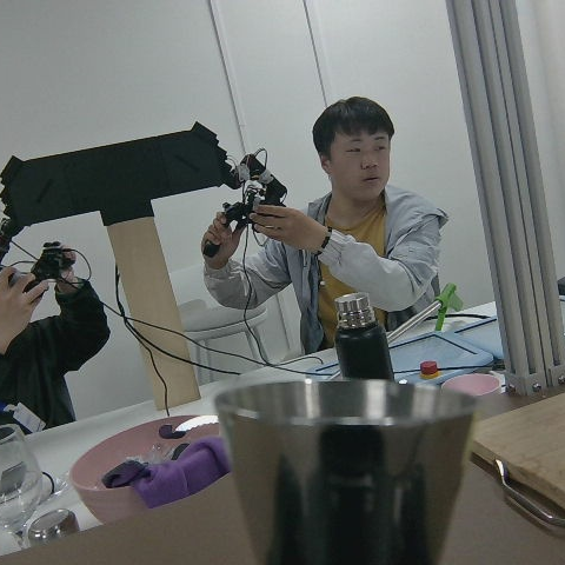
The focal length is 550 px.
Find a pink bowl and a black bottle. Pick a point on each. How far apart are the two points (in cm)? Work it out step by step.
Pink bowl: pixel (111, 505), depth ≈ 62.1 cm
Black bottle: pixel (361, 346), depth ≈ 71.2 cm
Gap across the image ≈ 34.3 cm
Depth gap = 71.2 - 62.1 = 9.1 cm
Distance = √(gap across the image² + depth gap²) = √(34.3² + 9.1²) = 35.5 cm
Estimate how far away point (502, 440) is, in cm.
49.2
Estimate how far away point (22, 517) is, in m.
0.583
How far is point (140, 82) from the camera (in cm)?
227.0
